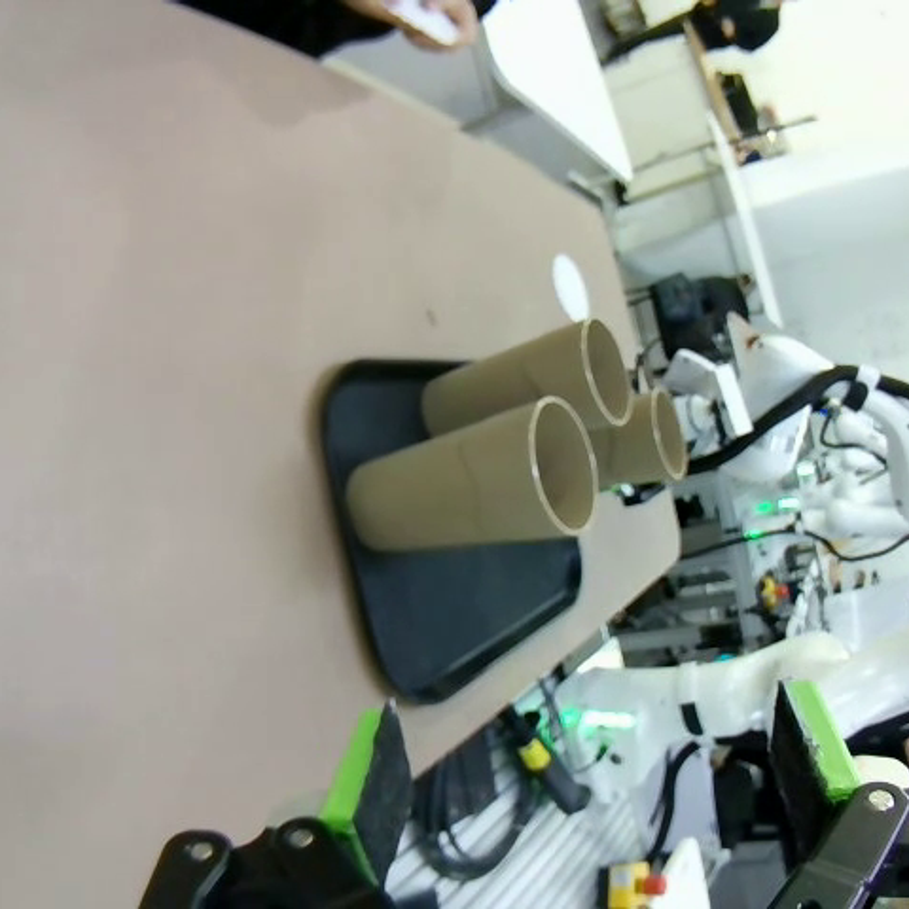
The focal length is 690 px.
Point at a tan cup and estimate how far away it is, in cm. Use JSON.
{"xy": [512, 478], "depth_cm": 38.9}
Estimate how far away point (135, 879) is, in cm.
26.2
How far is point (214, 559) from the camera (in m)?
0.366
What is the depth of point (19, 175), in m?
0.274
